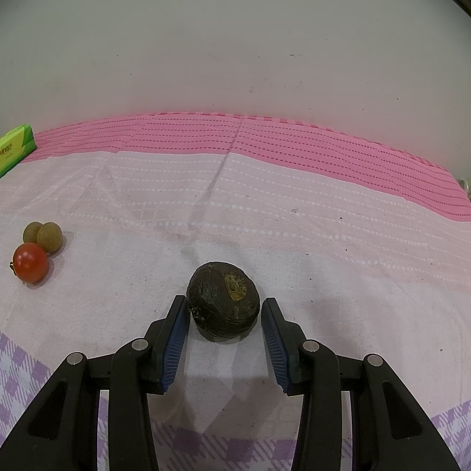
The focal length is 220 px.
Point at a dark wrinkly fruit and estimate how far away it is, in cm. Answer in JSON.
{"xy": [222, 296], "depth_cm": 10.1}
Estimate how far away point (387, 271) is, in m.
0.143
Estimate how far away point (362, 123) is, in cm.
28.7
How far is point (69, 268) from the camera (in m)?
0.139
